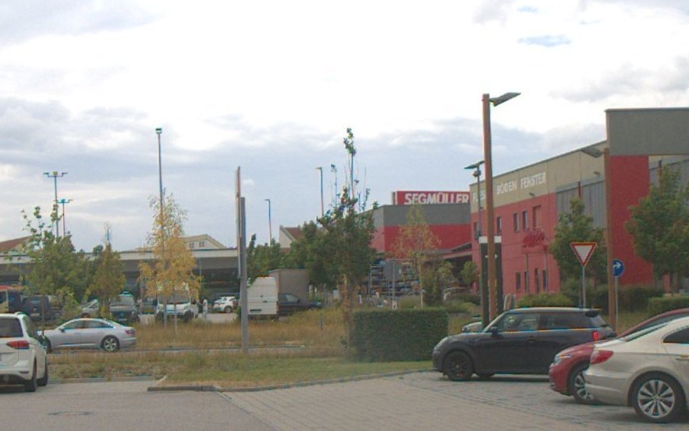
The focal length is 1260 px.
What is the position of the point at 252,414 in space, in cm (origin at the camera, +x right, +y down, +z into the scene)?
(-136, 282, 1858)

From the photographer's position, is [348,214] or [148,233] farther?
[148,233]

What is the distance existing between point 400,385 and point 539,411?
6.41 m

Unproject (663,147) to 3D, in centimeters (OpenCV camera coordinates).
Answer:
(1888, -375, 7773)

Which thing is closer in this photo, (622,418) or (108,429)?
(108,429)

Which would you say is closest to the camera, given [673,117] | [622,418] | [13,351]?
[622,418]

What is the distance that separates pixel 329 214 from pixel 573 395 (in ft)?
49.4

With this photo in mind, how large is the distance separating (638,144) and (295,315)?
22.8 metres

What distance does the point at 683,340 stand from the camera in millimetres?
16851

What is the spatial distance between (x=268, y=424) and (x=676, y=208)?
54.7m

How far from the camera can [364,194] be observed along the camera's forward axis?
3574cm

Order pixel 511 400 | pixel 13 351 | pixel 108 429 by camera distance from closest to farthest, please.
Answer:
pixel 108 429
pixel 511 400
pixel 13 351

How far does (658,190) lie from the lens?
69636mm

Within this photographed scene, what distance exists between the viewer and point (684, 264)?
2718 inches

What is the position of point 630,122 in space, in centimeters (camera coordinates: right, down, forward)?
(1682, -514, 7739)

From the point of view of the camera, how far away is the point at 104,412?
18946 millimetres

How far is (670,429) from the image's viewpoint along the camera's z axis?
51.0 feet

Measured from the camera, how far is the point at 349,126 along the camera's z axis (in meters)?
35.3

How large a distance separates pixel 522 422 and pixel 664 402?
1837 millimetres

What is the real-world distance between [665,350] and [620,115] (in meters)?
62.4

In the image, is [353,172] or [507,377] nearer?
[507,377]

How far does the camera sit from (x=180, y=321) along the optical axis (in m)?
70.0

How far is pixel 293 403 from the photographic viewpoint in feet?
67.9
